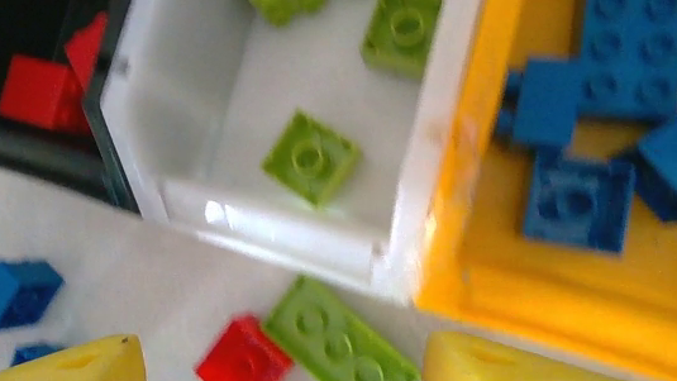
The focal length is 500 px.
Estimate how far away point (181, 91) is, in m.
0.209
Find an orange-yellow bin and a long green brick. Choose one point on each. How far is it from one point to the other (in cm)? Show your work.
Orange-yellow bin: at (613, 309), depth ~ 14.9 cm
Long green brick: at (311, 327), depth ~ 21.5 cm
Difference across the image ~ 9.0 cm
Depth difference = 21.5 - 14.9 = 6.6 cm
Total distance = sqrt(difference across the image**2 + depth difference**2) = sqrt(9.0**2 + 6.6**2) = 11.2 cm
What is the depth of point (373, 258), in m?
0.176
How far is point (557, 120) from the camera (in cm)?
17.2
